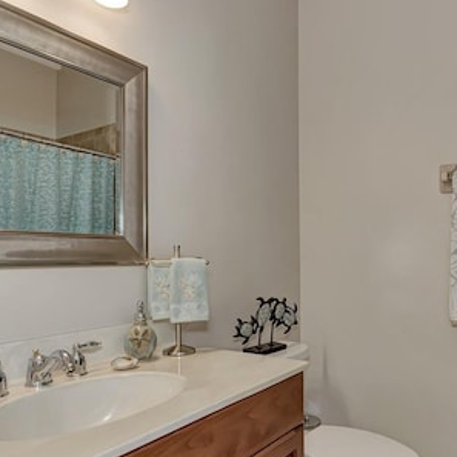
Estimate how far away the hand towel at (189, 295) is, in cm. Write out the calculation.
Endpoints: (189, 257), (189, 322)
True span ≈ 21.0 cm
Span in pixels = 322 - 257 = 65 px
Focal length ≈ 440 px
Distance = focal length * true span / span in pixels = 440 * 21.0 / 65 = 142.2 cm
